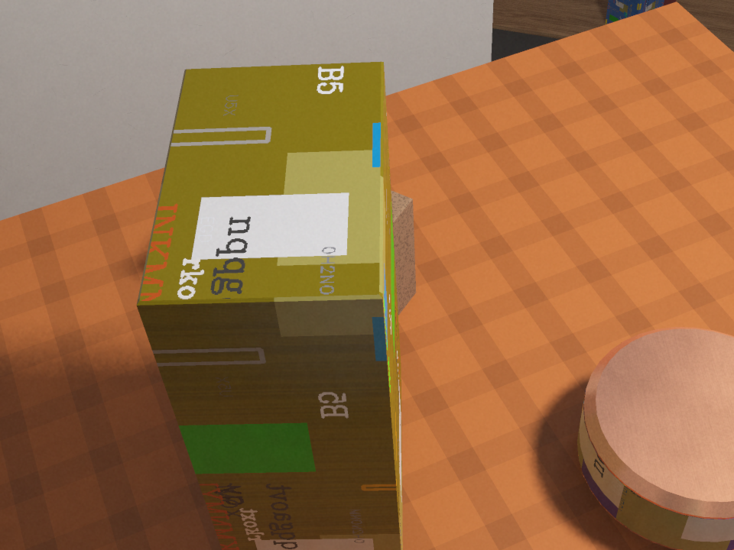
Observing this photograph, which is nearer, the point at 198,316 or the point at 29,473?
the point at 198,316

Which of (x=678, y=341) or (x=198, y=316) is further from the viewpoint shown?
(x=678, y=341)

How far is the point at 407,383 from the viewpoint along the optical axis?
451 millimetres

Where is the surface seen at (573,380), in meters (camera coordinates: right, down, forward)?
(0.087, 0.045, 0.446)

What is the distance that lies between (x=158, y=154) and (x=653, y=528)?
22.64 inches

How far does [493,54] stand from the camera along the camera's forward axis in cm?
182.0

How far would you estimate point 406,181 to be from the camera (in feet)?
1.75

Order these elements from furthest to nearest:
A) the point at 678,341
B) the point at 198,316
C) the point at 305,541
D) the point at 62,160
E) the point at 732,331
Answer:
1. the point at 62,160
2. the point at 732,331
3. the point at 678,341
4. the point at 305,541
5. the point at 198,316

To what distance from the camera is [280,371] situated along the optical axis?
293mm

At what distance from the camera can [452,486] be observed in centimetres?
41.6

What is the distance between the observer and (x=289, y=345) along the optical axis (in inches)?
11.17

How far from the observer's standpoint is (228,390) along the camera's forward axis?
11.82 inches

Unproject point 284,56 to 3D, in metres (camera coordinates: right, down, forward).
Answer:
(-0.065, -0.174, 0.836)

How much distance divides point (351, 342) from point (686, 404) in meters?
0.17

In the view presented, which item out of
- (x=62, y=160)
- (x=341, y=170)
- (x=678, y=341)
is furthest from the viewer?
(x=62, y=160)

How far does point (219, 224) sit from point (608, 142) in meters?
0.31

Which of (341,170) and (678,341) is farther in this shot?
(678,341)

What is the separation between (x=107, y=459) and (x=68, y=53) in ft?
1.36

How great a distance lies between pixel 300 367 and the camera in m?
0.29

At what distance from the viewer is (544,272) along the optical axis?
48.7 cm

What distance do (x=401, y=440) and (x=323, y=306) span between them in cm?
17.3

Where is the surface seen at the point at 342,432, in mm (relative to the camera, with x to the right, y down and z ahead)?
(-7, 47, 316)

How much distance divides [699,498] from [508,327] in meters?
0.12
